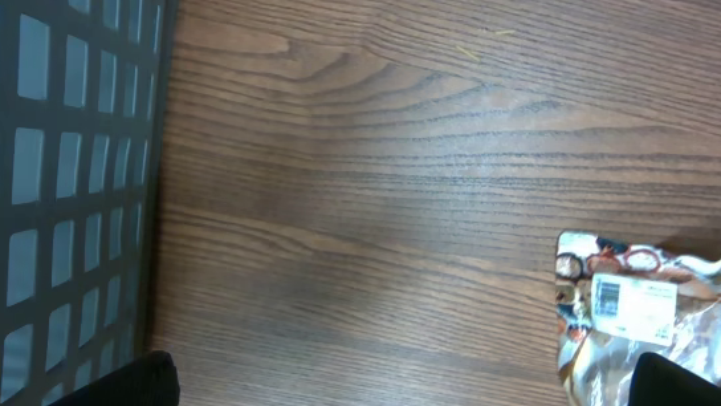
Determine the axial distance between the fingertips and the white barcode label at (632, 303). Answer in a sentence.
In the pointing direction, the distance still to close between the jaws and the white barcode label at (632, 303) is 18.3 cm.

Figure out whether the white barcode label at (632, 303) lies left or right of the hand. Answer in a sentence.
Relative to my fingers, the white barcode label at (632, 303) is on my right.

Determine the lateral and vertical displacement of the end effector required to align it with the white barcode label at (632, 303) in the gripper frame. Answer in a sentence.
The sideways and vertical offset from the gripper's axis to the white barcode label at (632, 303) is 17.0 cm right and 11.5 cm down.

